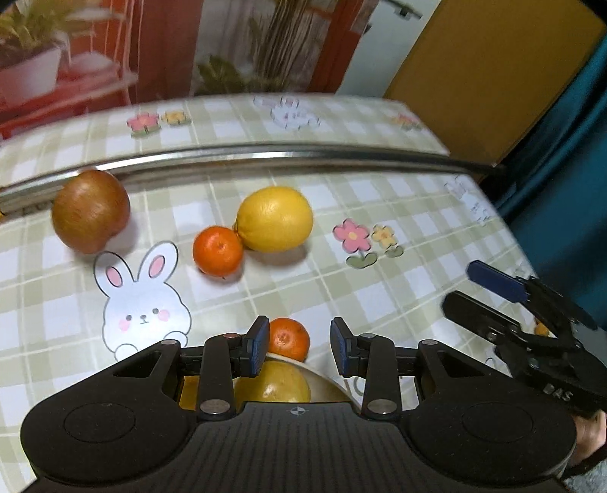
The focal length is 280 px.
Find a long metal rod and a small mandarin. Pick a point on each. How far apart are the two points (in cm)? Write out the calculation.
Long metal rod: at (266, 152), depth ≈ 26.9 cm
Small mandarin: at (217, 250), depth ≈ 19.7 cm
Difference across the image ≈ 10.3 cm
Depth difference = 26.9 − 19.7 = 7.2 cm
Distance = √(difference across the image² + depth difference²) = √(10.3² + 7.2²) = 12.6 cm
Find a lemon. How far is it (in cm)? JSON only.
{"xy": [275, 219], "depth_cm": 20.7}
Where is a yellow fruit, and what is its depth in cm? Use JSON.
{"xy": [273, 383], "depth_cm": 14.6}
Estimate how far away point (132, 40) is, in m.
0.322
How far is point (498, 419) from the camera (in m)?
0.045
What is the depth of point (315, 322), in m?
0.224
